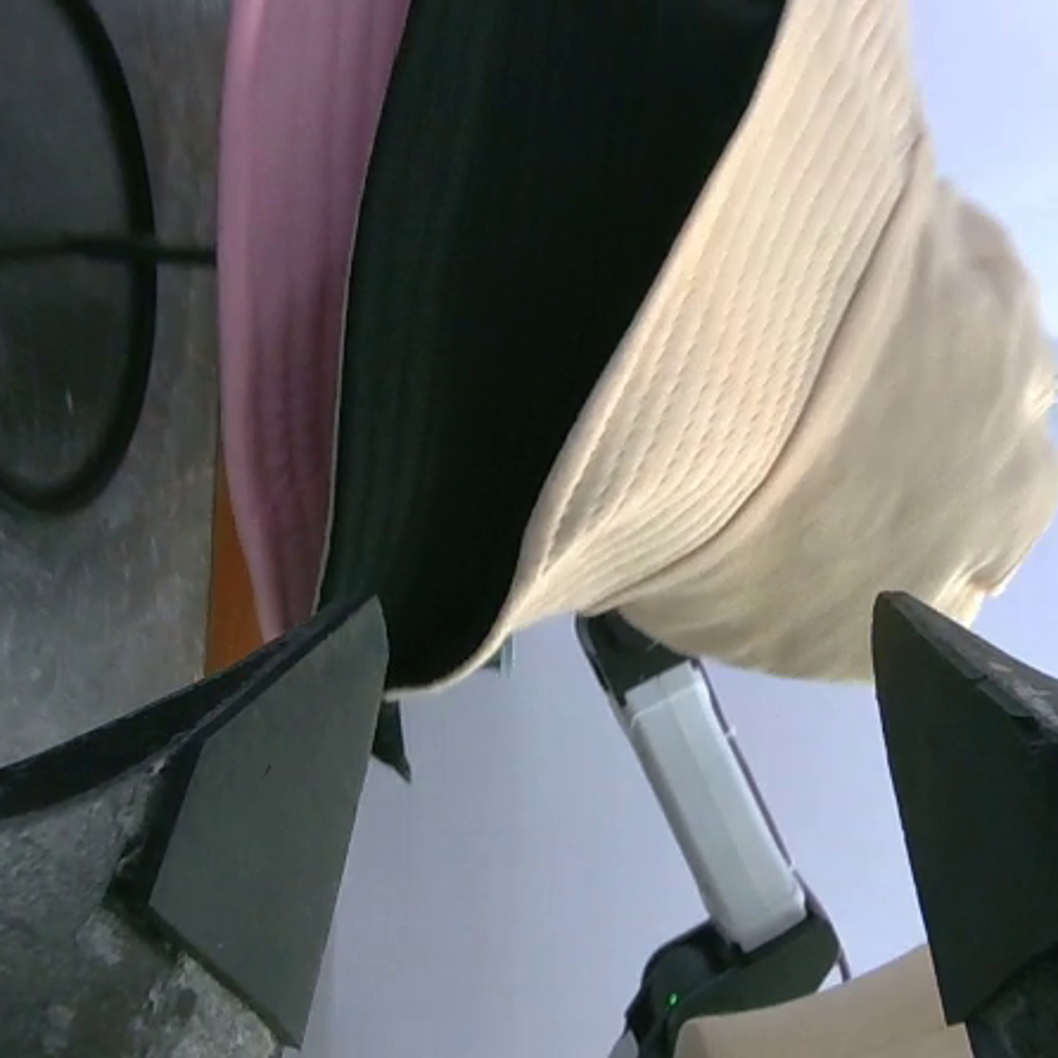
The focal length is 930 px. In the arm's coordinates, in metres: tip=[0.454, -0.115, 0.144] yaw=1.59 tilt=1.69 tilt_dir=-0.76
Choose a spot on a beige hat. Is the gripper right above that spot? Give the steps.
Beige hat: at (810, 435)
Where the gripper would land: left of the picture
Error right in the picture ≈ -0.046 m, after correcting for the viewing angle (in raw pixels, the point is right of the landing spot)
Error up in the picture ≈ -0.025 m
Picture right, in the arm's axes = (cos(yaw), sin(yaw)) = (cos(1.59), sin(1.59)) = (-0.019, 1.000)
Picture up, in the arm's axes = (-sin(yaw), cos(yaw)) = (-1.000, -0.019)
Move = error right · picture right + error up · picture up = -0.046 · (-0.019, 1.000) + (-0.025) · (-1.000, -0.019) = (0.026, -0.046) m
Target = tip + move = (0.454, -0.115) + (0.026, -0.046) = (0.480, -0.161) m
Length of the move = √(0.026² + (-0.046)²) = 0.053 m
Lined up (within 0.02 m)? 0.053 ≥ 0.02, so no
